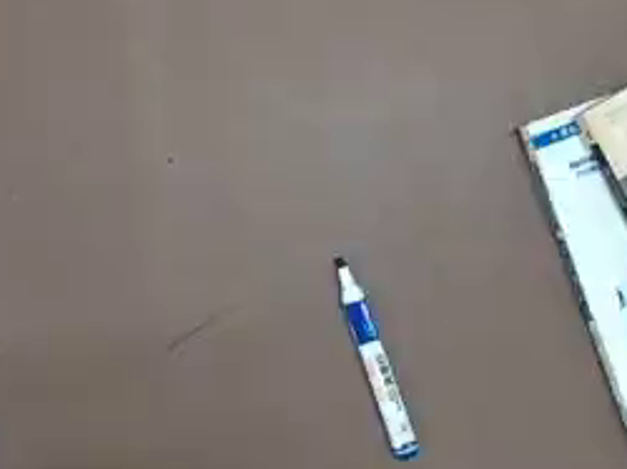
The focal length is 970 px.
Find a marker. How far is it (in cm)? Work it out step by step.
Position in the image: (357, 314)
Endpoints: (339, 257), (409, 458)
Size in pixels = sqrt((409 - 339)^2 + (458 - 257)^2) = 213 px
Actual size ≈ 13.7 cm
Depth = focal length * actual size / size in pixels = 970 * 13.7 / 213 = 62.4 cm
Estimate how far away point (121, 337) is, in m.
0.625
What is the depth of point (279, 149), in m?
0.636
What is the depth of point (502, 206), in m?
0.645
